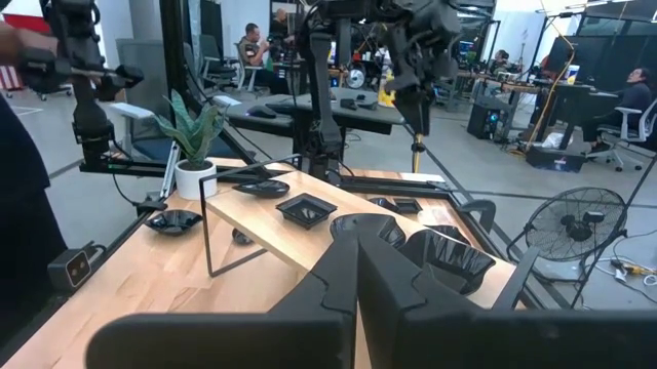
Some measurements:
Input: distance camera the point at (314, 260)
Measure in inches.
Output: 15.0in
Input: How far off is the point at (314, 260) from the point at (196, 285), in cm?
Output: 25.7cm
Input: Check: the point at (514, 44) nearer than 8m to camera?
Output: yes
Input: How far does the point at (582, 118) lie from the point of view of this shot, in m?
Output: 3.603m
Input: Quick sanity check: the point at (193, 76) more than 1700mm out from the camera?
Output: no
